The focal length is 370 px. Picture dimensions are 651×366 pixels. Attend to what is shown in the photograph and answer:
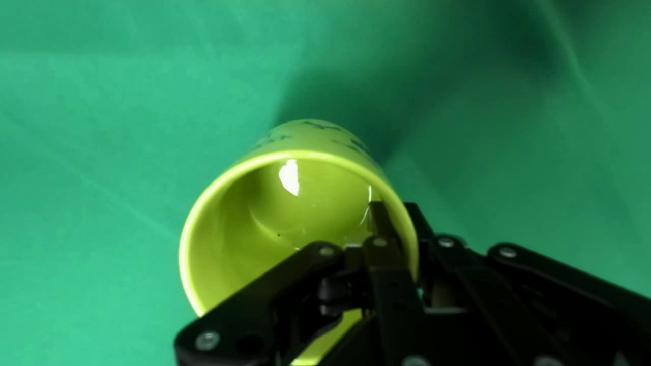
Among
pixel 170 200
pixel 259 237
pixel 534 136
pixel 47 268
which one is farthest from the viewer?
pixel 47 268

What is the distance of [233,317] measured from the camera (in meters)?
0.090

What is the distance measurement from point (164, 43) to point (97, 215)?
0.142 m

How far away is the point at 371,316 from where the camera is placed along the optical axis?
0.095 meters

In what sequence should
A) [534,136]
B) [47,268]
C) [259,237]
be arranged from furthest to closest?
[47,268], [534,136], [259,237]

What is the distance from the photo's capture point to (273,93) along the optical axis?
0.251m

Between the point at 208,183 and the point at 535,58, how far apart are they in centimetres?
23.8

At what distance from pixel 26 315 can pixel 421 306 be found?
37.4 centimetres

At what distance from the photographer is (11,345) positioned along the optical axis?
0.332m

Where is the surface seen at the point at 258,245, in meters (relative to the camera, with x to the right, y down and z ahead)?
(-0.038, 0.033, 0.203)

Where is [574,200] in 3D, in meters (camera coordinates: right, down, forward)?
(0.183, 0.012, 0.276)

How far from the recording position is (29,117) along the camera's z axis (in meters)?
0.259

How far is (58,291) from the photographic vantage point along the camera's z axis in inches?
12.28

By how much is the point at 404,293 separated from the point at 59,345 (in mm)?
371

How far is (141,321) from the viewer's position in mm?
322

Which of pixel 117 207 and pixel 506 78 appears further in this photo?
pixel 117 207

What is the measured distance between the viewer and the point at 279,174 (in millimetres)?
223

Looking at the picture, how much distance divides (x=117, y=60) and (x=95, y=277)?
178mm

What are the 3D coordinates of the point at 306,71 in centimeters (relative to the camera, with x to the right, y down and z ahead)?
(-1.4, -7.4, 24.6)

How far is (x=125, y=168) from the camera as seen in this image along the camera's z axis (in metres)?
0.272

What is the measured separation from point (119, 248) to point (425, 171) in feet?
0.803

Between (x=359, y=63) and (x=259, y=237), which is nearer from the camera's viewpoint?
(x=259, y=237)
